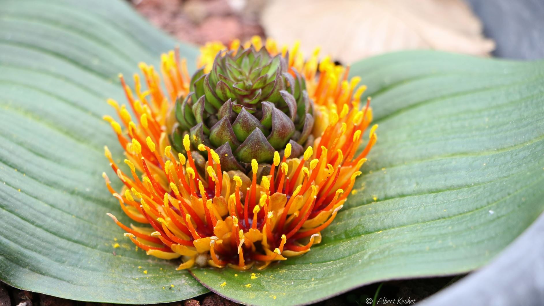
measured depth of the green succulent cone seen at <245, 108>:
12.8 cm
measured depth of the flower seen at <242, 194>:
13.0 cm
measured depth of the point at <111, 60>:
16.5 cm
measured depth of the point at <20, 168>:
13.4 cm
measured depth of the point at <235, 168>:
12.9 cm
measured depth of the point at <13, 32>:
15.7 cm
